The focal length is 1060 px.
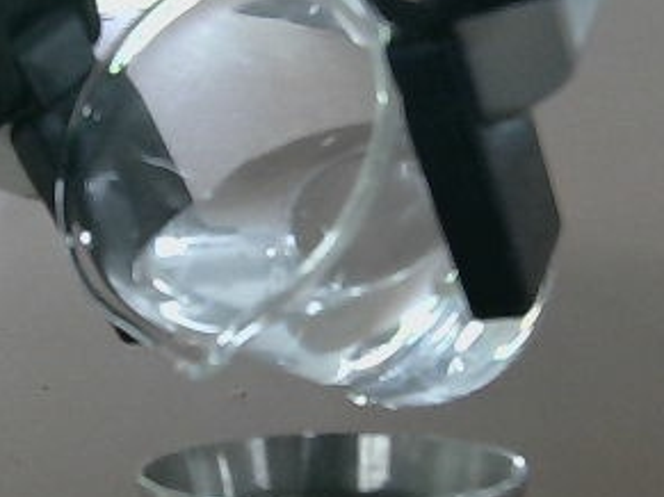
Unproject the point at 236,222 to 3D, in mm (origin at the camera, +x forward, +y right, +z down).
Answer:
(179, -16, -4)

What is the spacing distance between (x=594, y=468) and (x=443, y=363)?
240 millimetres

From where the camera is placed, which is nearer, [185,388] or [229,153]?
[229,153]

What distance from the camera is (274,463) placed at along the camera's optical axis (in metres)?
0.22

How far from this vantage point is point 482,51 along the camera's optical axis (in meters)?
0.12

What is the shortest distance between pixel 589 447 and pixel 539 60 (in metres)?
0.31

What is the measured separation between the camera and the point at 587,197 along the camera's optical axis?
2.021ft

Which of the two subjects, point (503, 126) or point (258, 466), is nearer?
point (503, 126)

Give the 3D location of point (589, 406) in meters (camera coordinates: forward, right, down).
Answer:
(0.433, 0.103, 0.064)

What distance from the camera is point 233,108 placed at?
0.18 meters

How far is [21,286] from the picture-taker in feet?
1.91

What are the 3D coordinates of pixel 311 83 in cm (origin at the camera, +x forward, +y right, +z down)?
(17.7, -0.4, -2.7)

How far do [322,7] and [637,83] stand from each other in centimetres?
65.6

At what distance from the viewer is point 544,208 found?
156 mm

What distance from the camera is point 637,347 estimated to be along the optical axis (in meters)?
0.47

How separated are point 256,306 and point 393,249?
2.4cm

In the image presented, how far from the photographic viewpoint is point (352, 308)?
175 millimetres

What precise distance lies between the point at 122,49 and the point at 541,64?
0.296 ft

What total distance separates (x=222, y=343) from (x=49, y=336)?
0.38 meters

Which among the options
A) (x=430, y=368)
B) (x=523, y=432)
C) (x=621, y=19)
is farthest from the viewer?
(x=621, y=19)

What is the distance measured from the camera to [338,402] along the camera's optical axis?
45.2 centimetres

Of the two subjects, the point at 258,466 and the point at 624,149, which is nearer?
the point at 258,466

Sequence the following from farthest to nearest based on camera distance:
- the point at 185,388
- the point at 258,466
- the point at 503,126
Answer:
the point at 185,388
the point at 258,466
the point at 503,126
